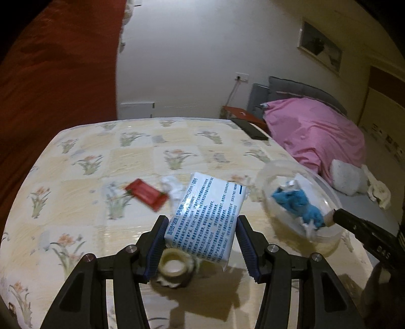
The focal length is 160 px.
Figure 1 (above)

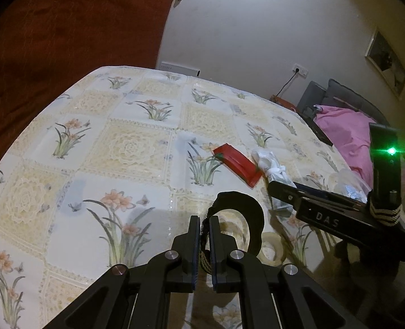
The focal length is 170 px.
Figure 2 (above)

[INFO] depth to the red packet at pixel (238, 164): 22.6 cm
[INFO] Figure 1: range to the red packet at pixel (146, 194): 23.9 cm
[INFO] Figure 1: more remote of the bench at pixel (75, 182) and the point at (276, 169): the point at (276, 169)
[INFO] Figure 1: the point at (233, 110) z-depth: 156.9 cm
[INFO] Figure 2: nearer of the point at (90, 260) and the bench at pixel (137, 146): the point at (90, 260)
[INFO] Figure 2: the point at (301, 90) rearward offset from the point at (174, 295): 144.4 cm
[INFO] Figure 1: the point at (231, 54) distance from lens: 130.5 cm
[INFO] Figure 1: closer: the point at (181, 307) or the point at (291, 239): the point at (181, 307)
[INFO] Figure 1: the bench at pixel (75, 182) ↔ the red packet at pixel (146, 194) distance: 15.8 cm
